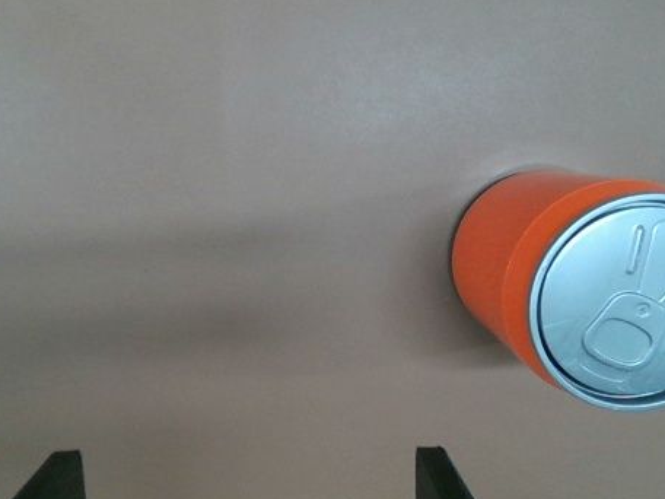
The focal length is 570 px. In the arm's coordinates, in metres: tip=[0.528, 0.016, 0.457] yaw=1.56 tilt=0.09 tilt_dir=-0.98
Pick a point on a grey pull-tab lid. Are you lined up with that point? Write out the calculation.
Grey pull-tab lid: pixel (642, 289)
Going straight down, the gripper lands at: (303, 237)
Error right in the image ≈ 0.255 m
Error up in the image ≈ -0.012 m
Image right, in the arm's axes = (cos(yaw), sin(yaw)) = (cos(1.56), sin(1.56)) = (0.011, 1.000)
Image up, in the arm's axes = (-sin(yaw), cos(yaw)) = (-1.000, 0.011)
Move = error right × image right + error up × image up = 0.255 × (0.011, 1.000) + (-0.012) × (-1.000, 0.011) = (0.015, 0.255) m
Target = tip + move = (0.528, 0.016) + (0.015, 0.255) = (0.543, 0.271) m
Distance to move = √(0.015² + 0.255²) = 0.255 m
Lined up (within 0.02 m)? 0.255 ≥ 0.02, so no
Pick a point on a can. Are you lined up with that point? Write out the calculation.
Can: pixel (613, 282)
Going straight down, the gripper lands at: (303, 237)
Error right in the image ≈ 0.233 m
Error up in the image ≈ -0.006 m
Image right, in the arm's axes = (cos(yaw), sin(yaw)) = (cos(1.56), sin(1.56)) = (0.011, 1.000)
Image up, in the arm's axes = (-sin(yaw), cos(yaw)) = (-1.000, 0.011)
Move = error right × image right + error up × image up = 0.233 × (0.011, 1.000) + (-0.006) × (-1.000, 0.011) = (0.009, 0.233) m
Target = tip + move = (0.528, 0.016) + (0.009, 0.233) = (0.537, 0.249) m
Distance to move = √(0.009² + 0.233²) = 0.233 m
Lined up (within 0.02 m)? 0.233 ≥ 0.02, so no
